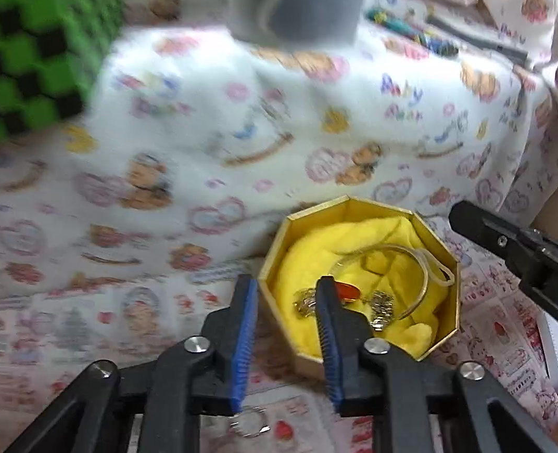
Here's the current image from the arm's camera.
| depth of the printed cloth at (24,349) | 160 mm |
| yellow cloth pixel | (337,250) |
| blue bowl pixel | blue bowl not visible |
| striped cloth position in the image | can't see any striped cloth |
